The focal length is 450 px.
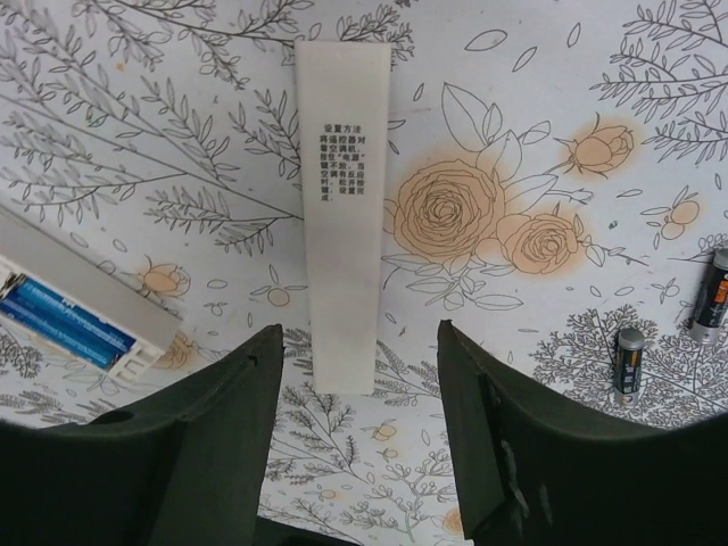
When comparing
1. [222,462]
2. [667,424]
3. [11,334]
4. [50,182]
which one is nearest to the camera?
[222,462]

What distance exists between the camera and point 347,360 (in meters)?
0.21

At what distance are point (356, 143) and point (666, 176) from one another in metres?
0.11

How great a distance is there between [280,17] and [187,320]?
4.97 inches

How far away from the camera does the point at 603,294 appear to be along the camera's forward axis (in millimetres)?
186

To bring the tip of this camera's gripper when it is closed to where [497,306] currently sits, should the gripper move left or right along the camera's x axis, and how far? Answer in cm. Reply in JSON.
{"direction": "right", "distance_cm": 5.8}

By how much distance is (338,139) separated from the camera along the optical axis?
0.15 metres

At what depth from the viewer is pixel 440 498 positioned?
0.891 feet

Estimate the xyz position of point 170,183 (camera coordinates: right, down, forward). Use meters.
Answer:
(-0.070, -0.034, 0.159)

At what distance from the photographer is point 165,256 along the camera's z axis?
17.7cm

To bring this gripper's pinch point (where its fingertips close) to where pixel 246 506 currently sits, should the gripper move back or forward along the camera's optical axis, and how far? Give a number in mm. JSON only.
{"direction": "back", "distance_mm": 46}

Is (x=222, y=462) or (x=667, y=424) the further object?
(x=667, y=424)

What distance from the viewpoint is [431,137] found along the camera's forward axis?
150mm

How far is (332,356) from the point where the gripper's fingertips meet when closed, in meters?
0.06

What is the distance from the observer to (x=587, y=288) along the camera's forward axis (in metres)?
0.18

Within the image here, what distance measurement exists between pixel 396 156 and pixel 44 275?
0.434ft

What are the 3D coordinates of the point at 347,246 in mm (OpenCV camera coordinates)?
(-7, -12, 173)

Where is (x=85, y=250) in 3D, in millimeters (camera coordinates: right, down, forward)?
(-110, -11, 176)

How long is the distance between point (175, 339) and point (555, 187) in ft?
0.56

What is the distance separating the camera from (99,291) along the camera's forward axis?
17.1cm

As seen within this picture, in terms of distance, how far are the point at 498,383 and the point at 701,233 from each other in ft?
0.43

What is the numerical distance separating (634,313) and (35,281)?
0.777 ft

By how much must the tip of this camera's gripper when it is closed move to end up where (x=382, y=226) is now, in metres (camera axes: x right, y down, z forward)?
(0.008, -0.038, 0.020)

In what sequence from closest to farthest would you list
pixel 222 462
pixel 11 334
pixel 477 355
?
pixel 222 462 → pixel 477 355 → pixel 11 334

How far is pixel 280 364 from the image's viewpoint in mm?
143

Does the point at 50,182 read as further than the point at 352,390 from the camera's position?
No

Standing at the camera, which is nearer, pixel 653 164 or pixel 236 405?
pixel 236 405
